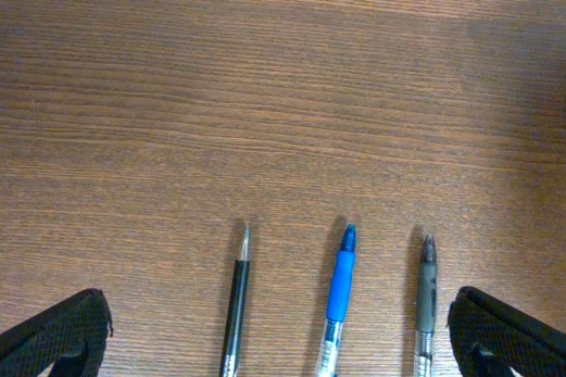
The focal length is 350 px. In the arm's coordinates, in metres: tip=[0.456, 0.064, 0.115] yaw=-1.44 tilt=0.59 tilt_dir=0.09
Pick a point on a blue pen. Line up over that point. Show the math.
Blue pen: at (341, 285)
Spot straight below the gripper: (277, 263)
Gap right in the picture ~ 0.038 m
Gap up in the picture ~ -0.011 m
Picture right, in the arm's axes = (cos(yaw), sin(yaw)) = (cos(-1.44), sin(-1.44)) = (0.130, -0.991)
Picture up, in the arm's axes = (-sin(yaw), cos(yaw)) = (0.991, 0.130)
Move = gap right * picture right + gap up * picture up = 0.038 * (0.130, -0.991) + (-0.011) * (0.991, 0.130) = (-0.006, -0.039) m
Goal = tip + move = (0.456, 0.064) + (-0.006, -0.039) = (0.450, 0.025) m
Distance to move = sqrt((-0.006)**2 + (-0.039)**2) = 0.039 m
Lined up to begin with (within 0.02 m)? 0.039 >= 0.02, so no
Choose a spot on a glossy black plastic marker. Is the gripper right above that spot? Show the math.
Glossy black plastic marker: at (239, 279)
Spot straight below the gripper: (277, 263)
Gap right in the picture ~ -0.023 m
Gap up in the picture ~ -0.009 m
Picture right, in the arm's axes = (cos(yaw), sin(yaw)) = (cos(-1.44), sin(-1.44)) = (0.130, -0.991)
Picture up, in the arm's axes = (-sin(yaw), cos(yaw)) = (0.991, 0.130)
Move = gap right * picture right + gap up * picture up = -0.023 * (0.130, -0.991) + (-0.009) * (0.991, 0.130) = (-0.012, 0.022) m
Goal = tip + move = (0.456, 0.064) + (-0.012, 0.022) = (0.444, 0.086) m
Distance to move = sqrt((-0.012)**2 + 0.022**2) = 0.025 m
Lined up (within 0.02 m)? 0.025 >= 0.02, so no
